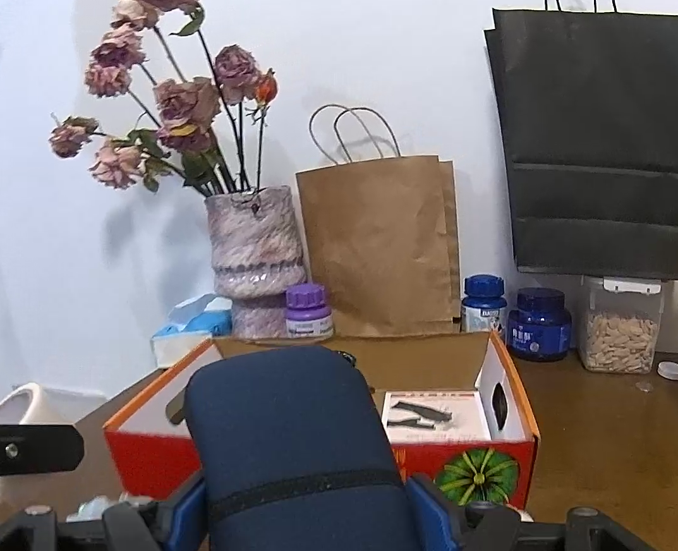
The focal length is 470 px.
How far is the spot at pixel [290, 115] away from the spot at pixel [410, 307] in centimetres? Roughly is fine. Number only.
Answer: 35
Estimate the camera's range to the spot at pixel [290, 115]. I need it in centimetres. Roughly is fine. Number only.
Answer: 70
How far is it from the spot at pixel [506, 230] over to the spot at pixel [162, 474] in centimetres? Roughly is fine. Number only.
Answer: 54
